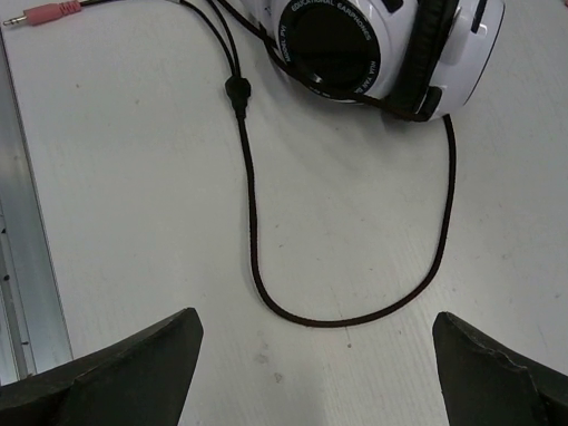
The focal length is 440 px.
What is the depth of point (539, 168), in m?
0.335
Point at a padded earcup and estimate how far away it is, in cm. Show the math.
Pixel: (407, 89)
Edges: (407, 47), (436, 57)
Size in pixels = sqrt((436 - 407)^2 + (57 - 47)^2) = 31 px
Real size ≈ 1.8 cm
Distance from the camera = focal length * real size / size in pixels = 440 * 1.8 / 31 = 25.5 cm
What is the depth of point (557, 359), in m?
0.298
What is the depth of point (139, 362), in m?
0.103
